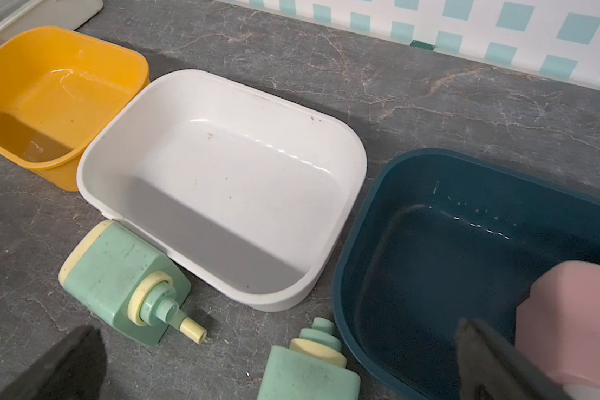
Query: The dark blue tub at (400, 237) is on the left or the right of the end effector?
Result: right
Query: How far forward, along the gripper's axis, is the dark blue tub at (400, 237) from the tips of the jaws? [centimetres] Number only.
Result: 19.1
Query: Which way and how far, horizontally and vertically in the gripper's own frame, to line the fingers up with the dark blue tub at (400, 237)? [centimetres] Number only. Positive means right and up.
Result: 10.7, -12.1
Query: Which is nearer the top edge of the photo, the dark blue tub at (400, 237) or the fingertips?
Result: the dark blue tub at (400, 237)
